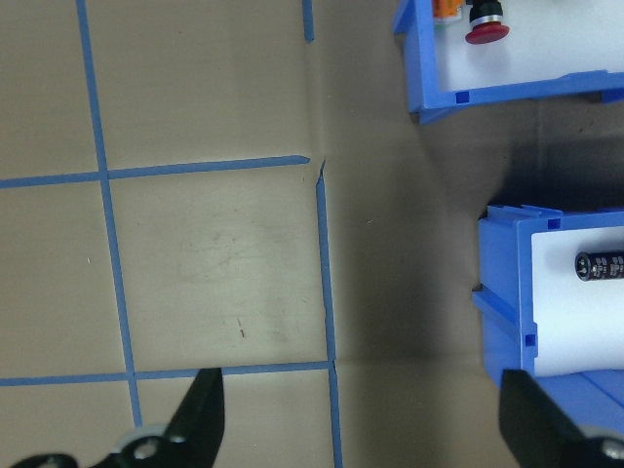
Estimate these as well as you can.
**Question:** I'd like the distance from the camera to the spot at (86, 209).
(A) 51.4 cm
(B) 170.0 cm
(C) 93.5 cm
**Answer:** (A) 51.4 cm

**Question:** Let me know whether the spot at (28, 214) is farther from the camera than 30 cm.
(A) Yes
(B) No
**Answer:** (A) Yes

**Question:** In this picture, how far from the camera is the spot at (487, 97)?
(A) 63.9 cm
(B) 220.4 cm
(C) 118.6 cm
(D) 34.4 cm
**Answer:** (D) 34.4 cm

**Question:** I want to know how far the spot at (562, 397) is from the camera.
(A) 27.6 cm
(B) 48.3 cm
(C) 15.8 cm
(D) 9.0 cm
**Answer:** (B) 48.3 cm

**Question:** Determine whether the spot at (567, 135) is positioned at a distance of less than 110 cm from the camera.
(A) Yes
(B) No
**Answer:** (A) Yes

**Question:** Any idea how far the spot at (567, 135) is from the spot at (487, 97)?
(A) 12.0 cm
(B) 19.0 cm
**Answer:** (B) 19.0 cm

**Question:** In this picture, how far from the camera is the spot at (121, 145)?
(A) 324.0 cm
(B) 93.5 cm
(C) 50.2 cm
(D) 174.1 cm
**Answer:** (C) 50.2 cm

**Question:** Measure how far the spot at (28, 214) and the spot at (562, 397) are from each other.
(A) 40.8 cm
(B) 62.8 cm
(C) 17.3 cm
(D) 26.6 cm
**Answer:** (B) 62.8 cm

